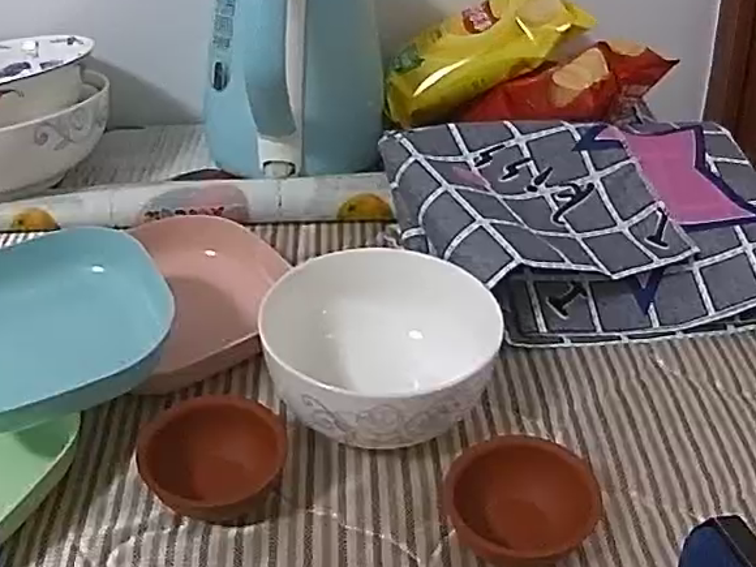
Vertical direction of the patterned bowl at x=385, y=343 from the small brown bowl at x=522, y=502 in the frame: up
the way the small brown bowl at x=522, y=502 has to move sideways to be horizontally centred in the shot: left.
Sliding the pink plate at x=218, y=266 over to the small brown bowl at x=522, y=502 would move it in the image in this vertical direction: down.
To reach the small brown bowl at x=522, y=502, the pink plate at x=218, y=266 would have to move horizontally in the image, toward the right.
Relative to the small brown bowl at x=522, y=502, the patterned bowl at x=385, y=343 is on the left in the image.
